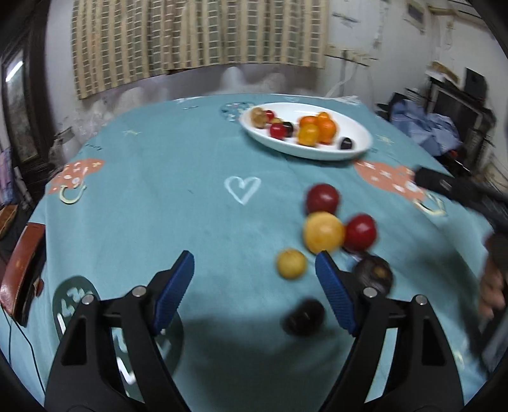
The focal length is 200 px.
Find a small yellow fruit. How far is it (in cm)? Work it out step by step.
Position in the image: (291, 263)
Opposite edges: (291, 248), (291, 280)
Size in pixels = 280 - 248 = 32 px
Actual size ≈ 2.6 cm
Depth = focal length · actual size / size in pixels = 200 · 2.6 / 32 = 16.2 cm
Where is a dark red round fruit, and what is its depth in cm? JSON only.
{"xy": [323, 198], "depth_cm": 18.6}
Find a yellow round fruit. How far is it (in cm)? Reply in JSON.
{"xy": [324, 232], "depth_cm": 15.9}
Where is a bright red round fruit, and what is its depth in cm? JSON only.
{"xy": [360, 232], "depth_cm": 15.8}
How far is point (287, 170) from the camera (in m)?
0.27
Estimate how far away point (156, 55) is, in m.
0.65
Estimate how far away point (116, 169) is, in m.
0.27
